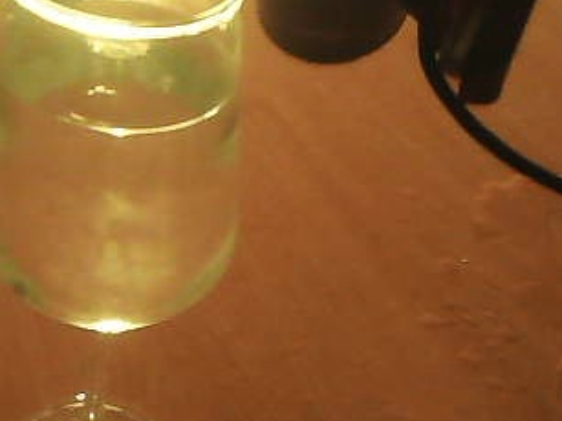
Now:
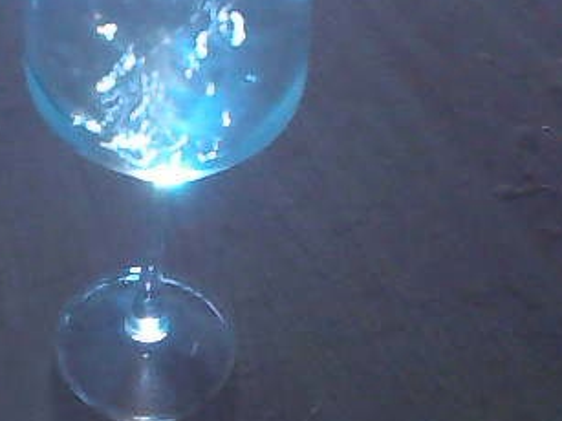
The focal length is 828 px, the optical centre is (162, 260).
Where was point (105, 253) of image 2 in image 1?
[51, 380]
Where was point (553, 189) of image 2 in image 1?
[473, 320]
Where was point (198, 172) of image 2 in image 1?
[138, 324]
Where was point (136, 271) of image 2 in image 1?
[81, 399]
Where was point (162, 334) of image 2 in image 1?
out of view
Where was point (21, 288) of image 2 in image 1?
out of view
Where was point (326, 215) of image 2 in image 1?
[264, 342]
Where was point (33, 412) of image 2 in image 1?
out of view
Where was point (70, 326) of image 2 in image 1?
out of view
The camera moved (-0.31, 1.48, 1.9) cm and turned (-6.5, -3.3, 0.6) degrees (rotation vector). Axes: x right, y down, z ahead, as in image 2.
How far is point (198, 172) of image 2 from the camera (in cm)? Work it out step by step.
Match in image 1: (138, 324)
Lens distortion: small
Corrected for the turn = (138, 324) rotated by (6.5, 3.3, -0.6) degrees = (186, 230)
Disparity in y = 230 - 172 = 58 px
Pixels from centre = 230 - 260 = -30 px
Depth = (focal length · move down - pixels from centre · move ahead) / disparity = (828 · 1.48 - (-30) · 1.9) / 58 = (1225.44 - (-57)) / 58 = 1282.44 / 58 = 22.1 cm
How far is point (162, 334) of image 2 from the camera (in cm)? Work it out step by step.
Match in image 1: out of view, so can't triangulate
Depth by eye ≈ 34.2 cm
